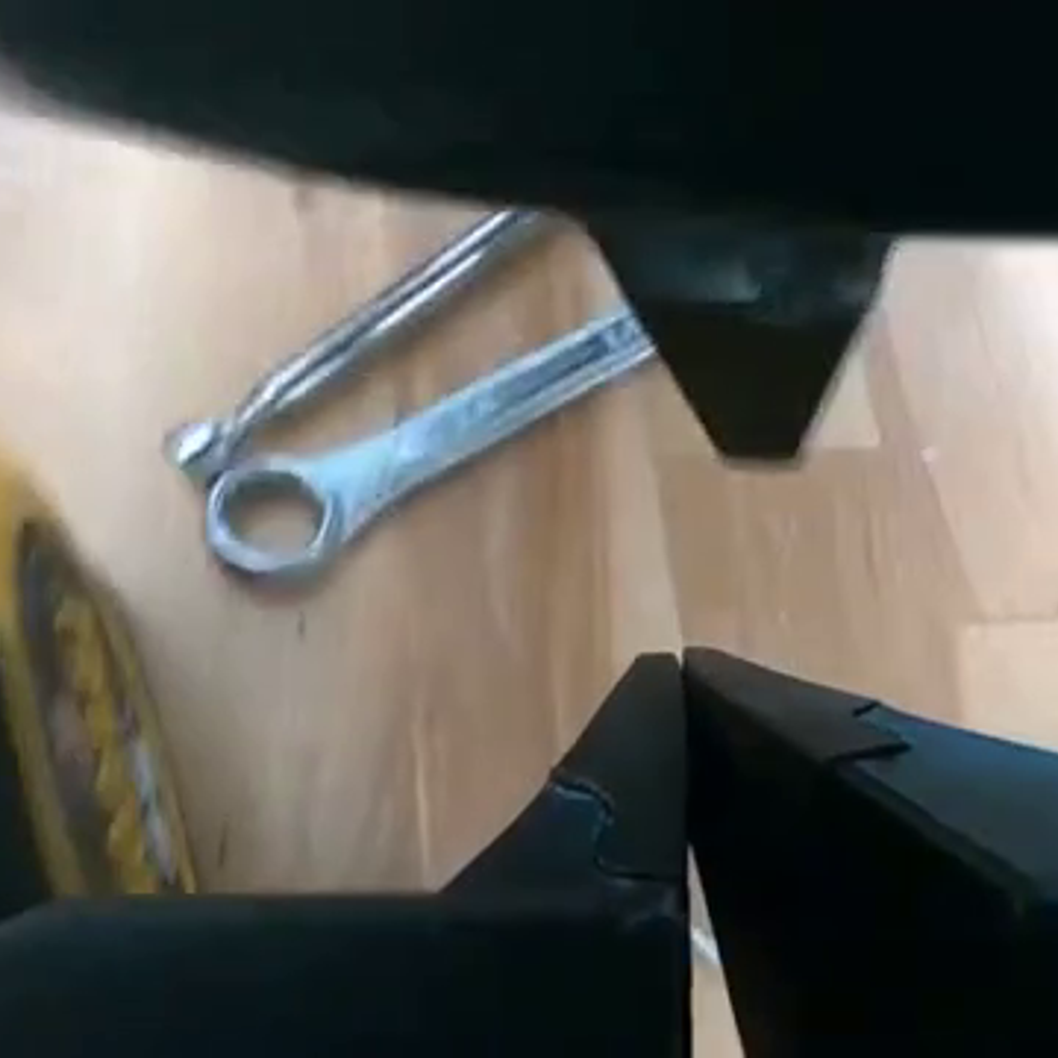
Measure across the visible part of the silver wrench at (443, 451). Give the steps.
True size ≈ 6.6 cm
Endpoints: (209, 544), (584, 396)
Size in the image = √((584 − 209)² + (544 − 396)²) = 403 px
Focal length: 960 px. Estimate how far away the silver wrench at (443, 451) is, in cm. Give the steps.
Depth = focal length × true size ÷ size in the image = 960 × 6.6 ÷ 403 = 15.7 cm
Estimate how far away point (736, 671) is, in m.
0.099
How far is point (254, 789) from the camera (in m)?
0.135
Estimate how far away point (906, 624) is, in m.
0.162
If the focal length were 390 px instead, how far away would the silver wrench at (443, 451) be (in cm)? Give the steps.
Depth = focal length × true size ÷ size in the image = 390 × 6.6 ÷ 403 = 6.4 cm
